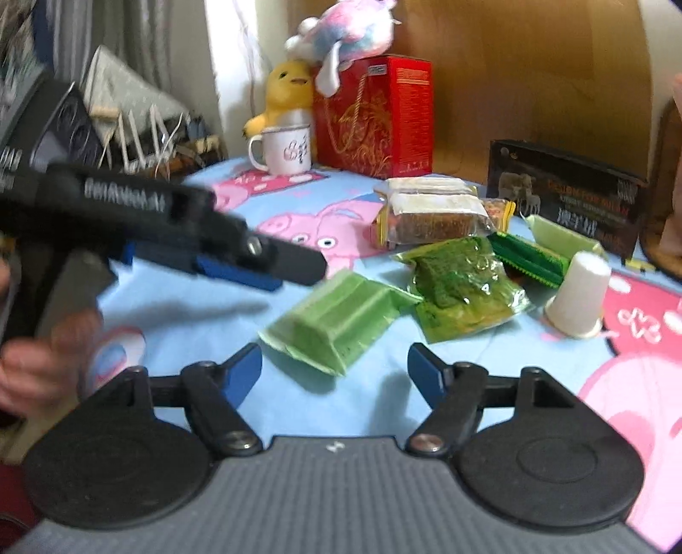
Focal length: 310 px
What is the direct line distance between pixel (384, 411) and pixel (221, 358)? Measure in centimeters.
Roughly 10.4 cm in a straight line.
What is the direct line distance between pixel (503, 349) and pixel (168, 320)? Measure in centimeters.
Roughly 23.2 cm in a straight line.
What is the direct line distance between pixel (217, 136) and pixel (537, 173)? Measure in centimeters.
Roughly 79.4 cm in a straight line.
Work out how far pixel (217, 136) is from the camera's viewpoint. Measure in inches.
That's 31.2 in.
